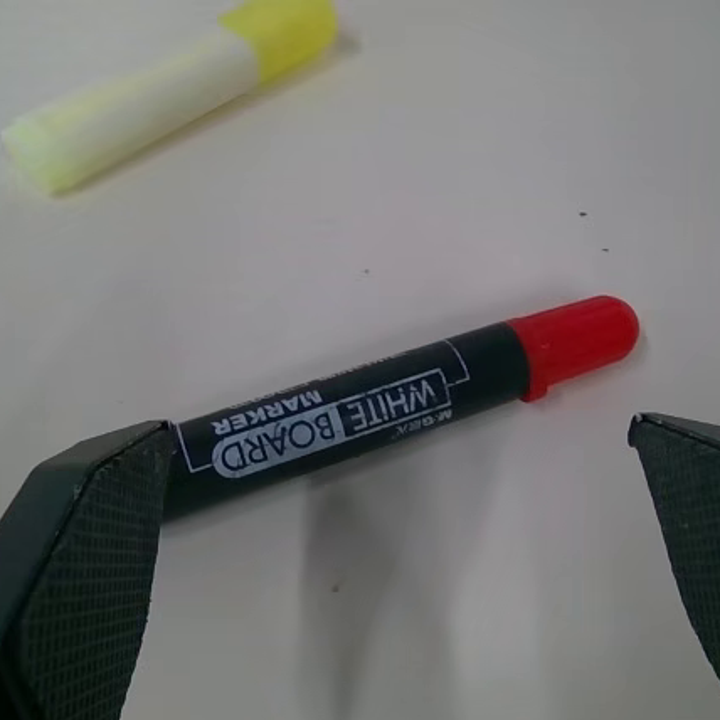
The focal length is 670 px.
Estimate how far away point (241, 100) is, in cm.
19.0
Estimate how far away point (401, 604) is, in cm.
12.3
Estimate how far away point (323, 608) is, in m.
0.122
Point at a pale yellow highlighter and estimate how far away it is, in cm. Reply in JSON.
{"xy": [61, 143], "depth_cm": 16.6}
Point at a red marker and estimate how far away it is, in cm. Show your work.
Pixel: (281, 436)
Edges: (383, 361), (407, 436)
Size in pixels = √((407 - 383)² + (436 - 361)²) = 79 px
Physical size ≈ 1.6 cm
Distance from the camera = focal length · physical size / size in pixels = 670 · 1.6 / 79 = 13.6 cm
